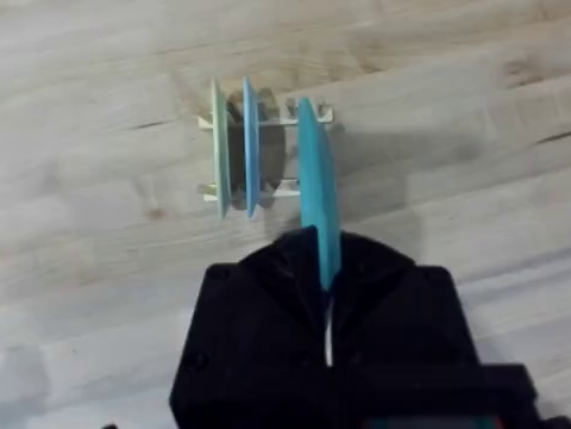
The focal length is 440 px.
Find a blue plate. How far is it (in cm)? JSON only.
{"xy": [249, 143], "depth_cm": 30.8}
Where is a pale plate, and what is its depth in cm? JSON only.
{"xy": [219, 143], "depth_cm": 30.8}
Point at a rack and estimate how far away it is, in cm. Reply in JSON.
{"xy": [283, 148], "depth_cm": 42.4}
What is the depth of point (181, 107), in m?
0.422
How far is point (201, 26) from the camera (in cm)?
42.0
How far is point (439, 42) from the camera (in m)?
0.429
